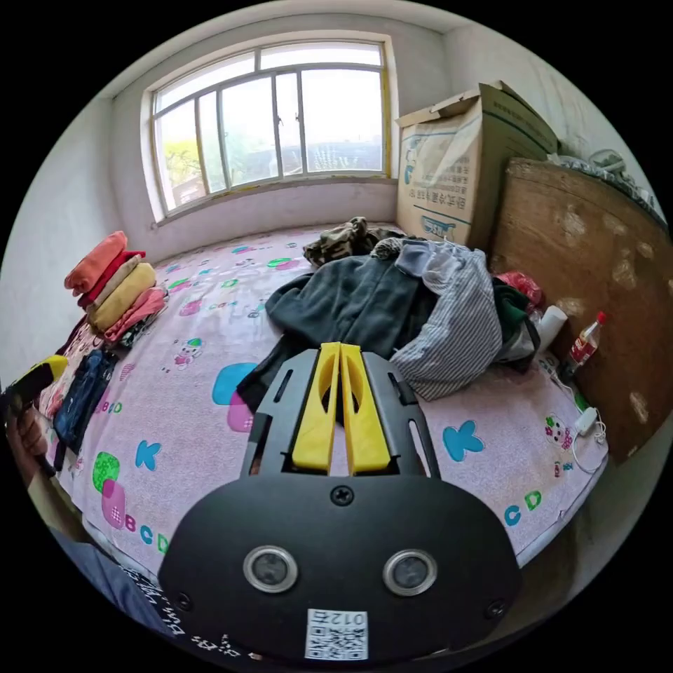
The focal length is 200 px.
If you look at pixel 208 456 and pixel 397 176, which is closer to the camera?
pixel 208 456

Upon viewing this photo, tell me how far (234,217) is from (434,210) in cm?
170.7

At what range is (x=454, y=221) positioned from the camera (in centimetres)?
76.8

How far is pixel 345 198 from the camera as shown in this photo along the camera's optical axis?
155.4cm

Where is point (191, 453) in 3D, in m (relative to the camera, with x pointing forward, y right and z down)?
(0.326, -0.326, 0.248)

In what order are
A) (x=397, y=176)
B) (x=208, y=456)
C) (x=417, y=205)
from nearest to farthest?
(x=208, y=456) → (x=417, y=205) → (x=397, y=176)

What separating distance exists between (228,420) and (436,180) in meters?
1.390

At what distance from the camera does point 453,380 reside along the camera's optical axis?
0.413 meters

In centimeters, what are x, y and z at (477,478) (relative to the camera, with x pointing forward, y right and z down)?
(28.3, 28.4, 27.6)

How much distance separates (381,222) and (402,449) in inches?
82.20

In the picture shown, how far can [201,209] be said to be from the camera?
1379 mm

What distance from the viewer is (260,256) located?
1.170 metres

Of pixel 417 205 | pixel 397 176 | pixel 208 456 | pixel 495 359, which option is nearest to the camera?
pixel 208 456

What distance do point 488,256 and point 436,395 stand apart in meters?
0.756

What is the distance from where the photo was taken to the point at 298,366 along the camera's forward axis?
96 millimetres

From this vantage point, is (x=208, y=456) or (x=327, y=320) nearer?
(x=208, y=456)

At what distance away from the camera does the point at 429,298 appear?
18.39 inches

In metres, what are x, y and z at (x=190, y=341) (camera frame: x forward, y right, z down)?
(0.601, -0.536, -0.006)

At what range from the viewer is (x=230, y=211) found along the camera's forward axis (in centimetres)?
146.2

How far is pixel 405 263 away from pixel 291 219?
1.592 meters

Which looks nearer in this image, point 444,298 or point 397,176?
point 444,298

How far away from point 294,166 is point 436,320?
81.84 inches

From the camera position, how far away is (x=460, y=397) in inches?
16.46
